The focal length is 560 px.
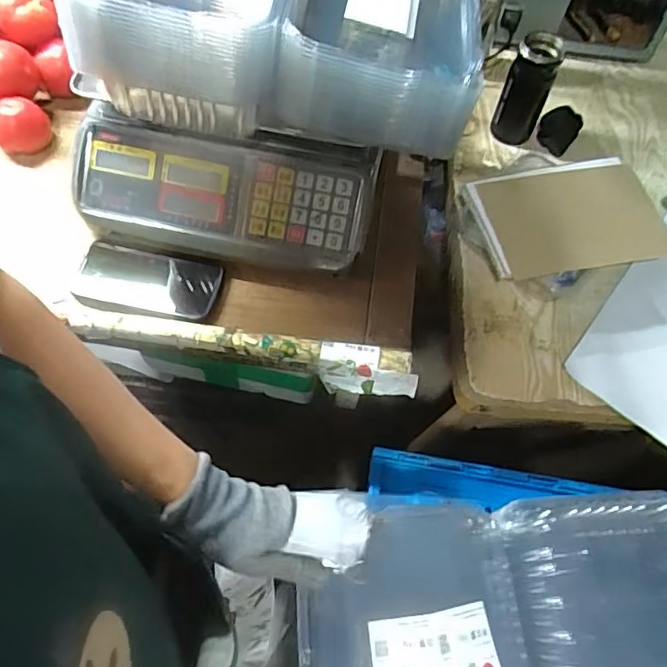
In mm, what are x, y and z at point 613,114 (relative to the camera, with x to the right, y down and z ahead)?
(442, -346, 891)

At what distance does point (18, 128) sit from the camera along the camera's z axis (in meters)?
0.72

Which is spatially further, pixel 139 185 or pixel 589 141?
pixel 589 141

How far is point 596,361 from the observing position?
683mm

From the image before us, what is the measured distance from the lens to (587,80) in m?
0.93

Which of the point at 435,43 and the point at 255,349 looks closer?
the point at 255,349

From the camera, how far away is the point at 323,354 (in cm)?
58.3

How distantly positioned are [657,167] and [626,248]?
0.29 m

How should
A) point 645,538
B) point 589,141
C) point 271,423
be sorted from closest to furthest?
point 645,538
point 589,141
point 271,423

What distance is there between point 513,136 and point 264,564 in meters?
0.72

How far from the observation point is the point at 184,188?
2.052ft

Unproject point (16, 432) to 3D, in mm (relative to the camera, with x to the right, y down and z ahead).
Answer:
(-122, 38, 218)

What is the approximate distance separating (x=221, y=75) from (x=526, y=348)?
456mm

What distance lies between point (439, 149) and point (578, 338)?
1.051 ft

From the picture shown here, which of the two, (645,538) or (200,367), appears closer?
(645,538)

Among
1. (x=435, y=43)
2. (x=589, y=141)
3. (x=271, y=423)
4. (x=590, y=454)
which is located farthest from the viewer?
(x=271, y=423)

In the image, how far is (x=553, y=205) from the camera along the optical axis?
0.67 meters

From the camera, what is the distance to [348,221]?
615mm

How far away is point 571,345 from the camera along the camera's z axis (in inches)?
27.17

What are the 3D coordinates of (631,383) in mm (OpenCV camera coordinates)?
(356, 59, 676)

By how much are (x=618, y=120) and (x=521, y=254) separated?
1.334 ft

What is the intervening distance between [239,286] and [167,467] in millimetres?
288

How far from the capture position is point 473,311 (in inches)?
27.61
